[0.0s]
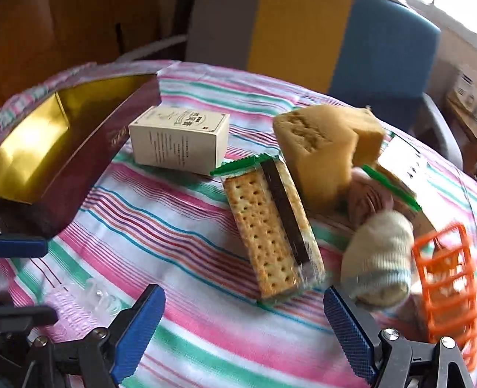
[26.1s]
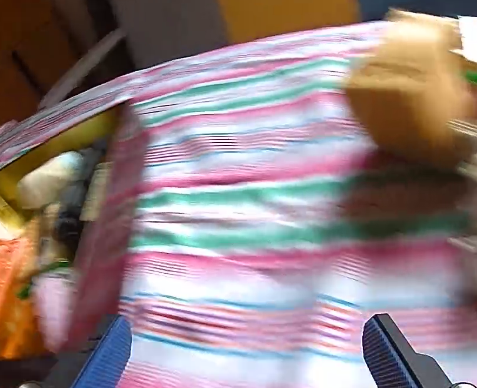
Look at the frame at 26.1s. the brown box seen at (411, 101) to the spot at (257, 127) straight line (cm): 16.9
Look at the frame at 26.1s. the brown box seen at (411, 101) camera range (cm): 18.4
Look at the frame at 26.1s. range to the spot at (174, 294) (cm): 22.6
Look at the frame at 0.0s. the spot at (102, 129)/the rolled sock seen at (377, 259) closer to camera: rolled sock seen at (377, 259)
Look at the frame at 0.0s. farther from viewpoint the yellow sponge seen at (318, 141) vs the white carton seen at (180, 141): white carton
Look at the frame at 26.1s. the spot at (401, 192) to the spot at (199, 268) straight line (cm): 14.4
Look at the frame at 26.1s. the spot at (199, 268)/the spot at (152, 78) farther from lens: spot at (152, 78)
